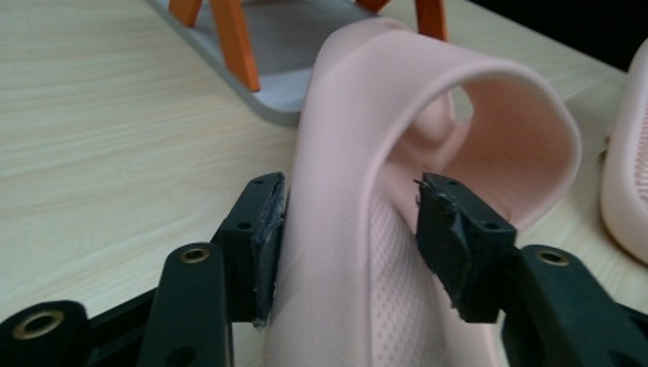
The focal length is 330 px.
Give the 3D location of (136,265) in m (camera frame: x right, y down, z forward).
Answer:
(-0.079, 0.034, 0.139)

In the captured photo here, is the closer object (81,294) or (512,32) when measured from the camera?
(81,294)

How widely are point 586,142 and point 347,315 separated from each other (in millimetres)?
336

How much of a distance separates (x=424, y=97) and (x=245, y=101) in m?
0.165

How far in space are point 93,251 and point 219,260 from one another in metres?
0.108

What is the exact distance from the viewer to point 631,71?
0.870 feet

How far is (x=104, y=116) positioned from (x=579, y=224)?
309mm

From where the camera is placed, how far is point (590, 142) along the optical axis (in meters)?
0.303

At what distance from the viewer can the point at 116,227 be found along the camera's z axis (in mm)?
150

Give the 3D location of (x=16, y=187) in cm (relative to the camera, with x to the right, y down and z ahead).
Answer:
(-14.4, 0.2, 15.3)

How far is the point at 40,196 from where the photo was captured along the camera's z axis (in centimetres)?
15.3

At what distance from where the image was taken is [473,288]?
7.4 centimetres

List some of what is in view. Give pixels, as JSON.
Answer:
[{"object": "upright pink slipper", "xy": [396, 199]}]

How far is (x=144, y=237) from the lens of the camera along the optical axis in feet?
0.488

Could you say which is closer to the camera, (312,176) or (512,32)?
(312,176)

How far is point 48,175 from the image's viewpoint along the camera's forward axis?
0.531 ft

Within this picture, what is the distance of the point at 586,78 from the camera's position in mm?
432

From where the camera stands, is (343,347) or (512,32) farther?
(512,32)
